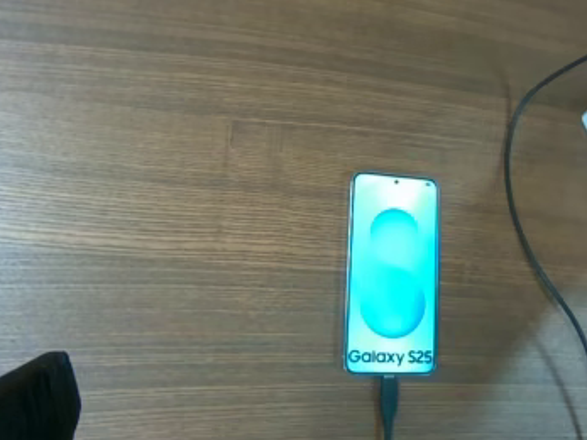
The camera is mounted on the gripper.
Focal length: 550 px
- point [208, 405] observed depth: 377 mm
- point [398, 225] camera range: 410 mm
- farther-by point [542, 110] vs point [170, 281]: 77 mm
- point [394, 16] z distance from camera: 441 mm
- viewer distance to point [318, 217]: 408 mm
